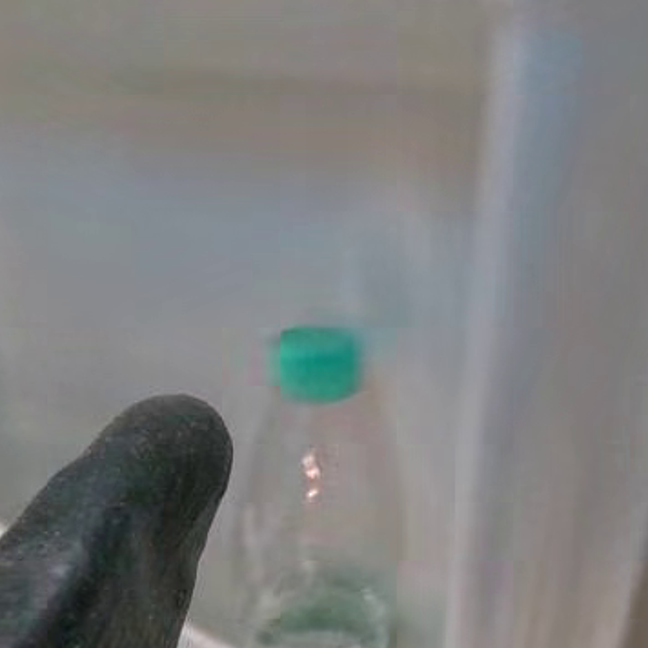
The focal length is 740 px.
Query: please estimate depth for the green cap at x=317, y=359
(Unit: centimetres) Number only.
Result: 23.2
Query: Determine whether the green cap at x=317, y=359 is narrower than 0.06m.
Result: Yes.
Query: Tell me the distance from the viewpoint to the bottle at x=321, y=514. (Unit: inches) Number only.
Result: 10.4
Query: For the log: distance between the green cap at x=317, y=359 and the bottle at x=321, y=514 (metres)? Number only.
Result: 0.062
